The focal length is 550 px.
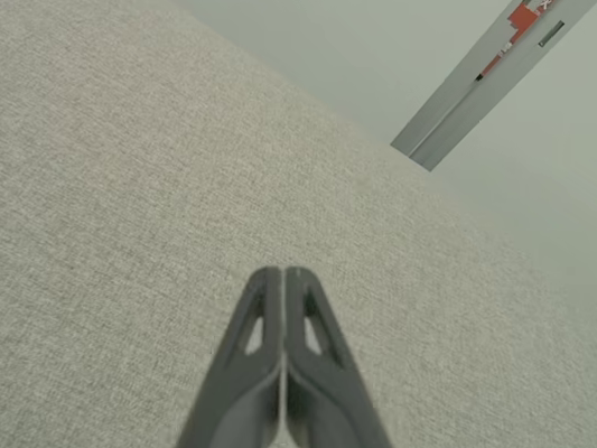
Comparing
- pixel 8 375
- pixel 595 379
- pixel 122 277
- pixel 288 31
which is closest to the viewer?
pixel 8 375

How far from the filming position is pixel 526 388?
304 mm

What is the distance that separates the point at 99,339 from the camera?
0.184 meters

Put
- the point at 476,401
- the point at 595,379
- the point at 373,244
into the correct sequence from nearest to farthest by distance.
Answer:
the point at 476,401 → the point at 373,244 → the point at 595,379

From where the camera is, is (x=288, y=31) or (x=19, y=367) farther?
(x=288, y=31)

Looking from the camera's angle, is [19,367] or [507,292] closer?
[19,367]

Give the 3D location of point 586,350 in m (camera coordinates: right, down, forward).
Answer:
(0.200, 0.088, 0.382)

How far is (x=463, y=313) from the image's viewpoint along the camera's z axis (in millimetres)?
321

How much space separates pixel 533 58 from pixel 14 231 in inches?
27.01

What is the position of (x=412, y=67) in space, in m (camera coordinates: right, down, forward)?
(0.149, -0.204, 0.730)

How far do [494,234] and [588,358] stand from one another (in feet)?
0.389

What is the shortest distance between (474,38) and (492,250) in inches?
15.29

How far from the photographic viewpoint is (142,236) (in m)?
0.225

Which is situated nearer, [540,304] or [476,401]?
[476,401]

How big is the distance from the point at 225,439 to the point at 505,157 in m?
0.788

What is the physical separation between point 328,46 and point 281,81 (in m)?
0.320

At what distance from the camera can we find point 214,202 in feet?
0.871

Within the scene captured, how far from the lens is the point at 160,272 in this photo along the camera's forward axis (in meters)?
0.217

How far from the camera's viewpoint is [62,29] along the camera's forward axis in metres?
0.300

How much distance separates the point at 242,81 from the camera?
0.382 meters

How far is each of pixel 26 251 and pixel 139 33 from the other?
0.668ft

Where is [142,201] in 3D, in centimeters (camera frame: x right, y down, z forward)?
(-6.9, -1.0, 23.9)

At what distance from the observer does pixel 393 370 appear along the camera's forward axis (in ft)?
0.832
